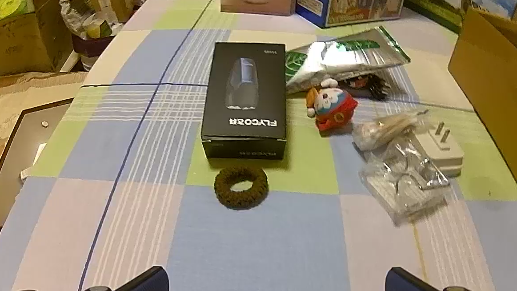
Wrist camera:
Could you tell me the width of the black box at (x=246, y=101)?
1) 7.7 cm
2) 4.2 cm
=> 1) 7.7 cm
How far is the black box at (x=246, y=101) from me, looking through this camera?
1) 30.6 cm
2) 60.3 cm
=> 1) 30.6 cm
